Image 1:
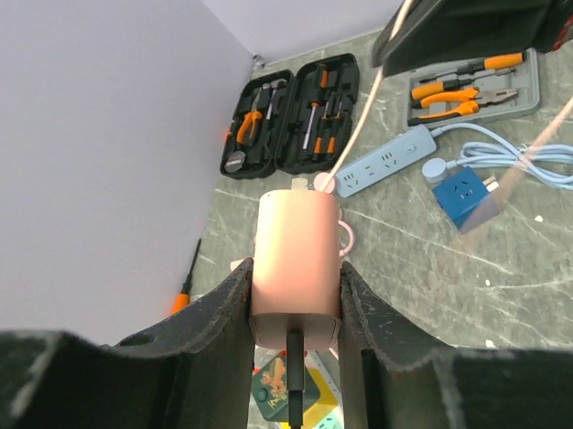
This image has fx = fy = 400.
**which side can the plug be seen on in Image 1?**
right

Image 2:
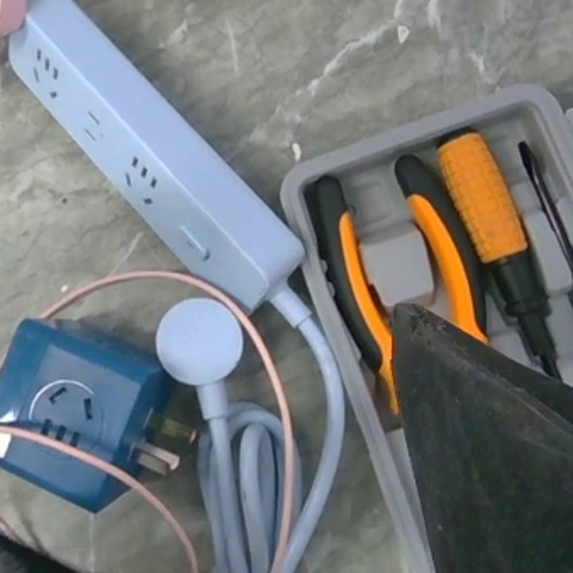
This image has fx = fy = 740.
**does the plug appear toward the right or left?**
left

